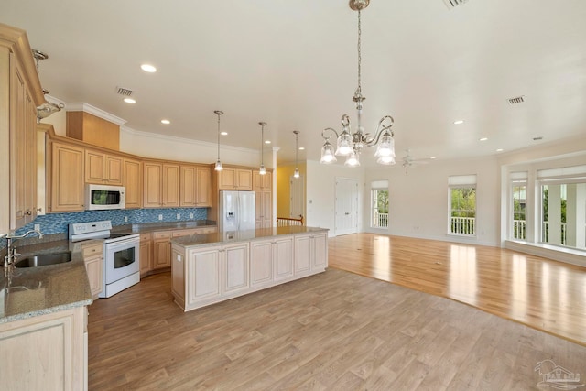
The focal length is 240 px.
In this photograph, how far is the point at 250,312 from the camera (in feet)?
10.5

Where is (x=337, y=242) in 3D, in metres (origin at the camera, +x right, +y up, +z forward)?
(1.52, -1.59, 8.30)

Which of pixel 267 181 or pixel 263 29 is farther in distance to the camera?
pixel 267 181

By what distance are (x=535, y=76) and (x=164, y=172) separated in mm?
6027

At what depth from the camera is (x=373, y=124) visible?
179 inches

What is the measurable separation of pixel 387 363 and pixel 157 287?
3592 millimetres

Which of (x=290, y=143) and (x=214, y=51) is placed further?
(x=290, y=143)

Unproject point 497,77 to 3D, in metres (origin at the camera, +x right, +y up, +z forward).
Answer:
(2.36, 1.36, 2.81)

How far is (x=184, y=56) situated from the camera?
2459 mm

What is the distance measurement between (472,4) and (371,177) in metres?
9.25

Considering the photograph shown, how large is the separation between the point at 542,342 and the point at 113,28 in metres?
5.12

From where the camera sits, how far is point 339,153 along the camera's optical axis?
7.20 ft

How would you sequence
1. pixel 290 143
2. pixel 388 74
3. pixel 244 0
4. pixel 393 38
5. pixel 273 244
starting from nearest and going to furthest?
1. pixel 244 0
2. pixel 393 38
3. pixel 388 74
4. pixel 273 244
5. pixel 290 143

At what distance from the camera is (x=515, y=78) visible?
2818 mm

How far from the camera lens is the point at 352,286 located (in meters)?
4.18

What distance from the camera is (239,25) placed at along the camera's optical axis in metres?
2.02

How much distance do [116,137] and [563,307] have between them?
752 cm

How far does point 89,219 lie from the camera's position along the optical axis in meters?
4.02

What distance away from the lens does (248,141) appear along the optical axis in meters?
6.03

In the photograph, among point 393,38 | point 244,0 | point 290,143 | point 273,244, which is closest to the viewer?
point 244,0

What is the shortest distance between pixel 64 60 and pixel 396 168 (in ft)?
32.4

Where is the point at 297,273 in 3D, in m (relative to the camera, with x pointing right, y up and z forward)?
(0.07, -1.41, 4.42)
